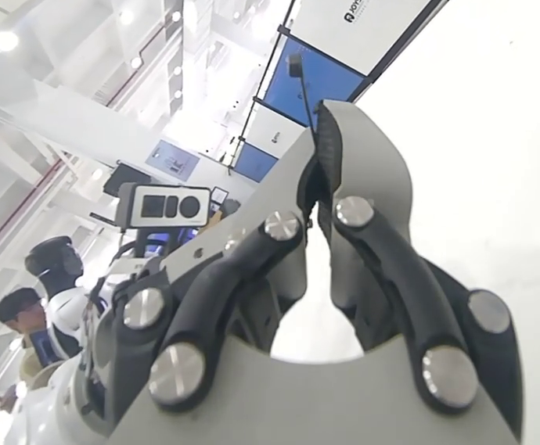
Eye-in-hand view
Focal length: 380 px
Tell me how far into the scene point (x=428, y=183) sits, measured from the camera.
11.8 in
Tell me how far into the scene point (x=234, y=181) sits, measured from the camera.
244.5 in
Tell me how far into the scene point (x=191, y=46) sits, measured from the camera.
296.7 in
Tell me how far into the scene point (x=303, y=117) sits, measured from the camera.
159.0 in
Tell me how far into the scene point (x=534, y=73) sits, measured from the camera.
8.0 in
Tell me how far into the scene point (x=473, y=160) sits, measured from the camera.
9.6 in
